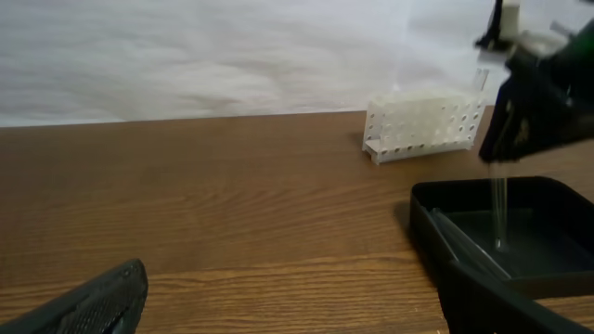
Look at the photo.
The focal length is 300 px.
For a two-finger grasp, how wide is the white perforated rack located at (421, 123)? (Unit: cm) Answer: 10 cm
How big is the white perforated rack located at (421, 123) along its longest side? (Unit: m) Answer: 0.18 m
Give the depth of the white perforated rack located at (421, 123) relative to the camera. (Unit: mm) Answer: 442 mm
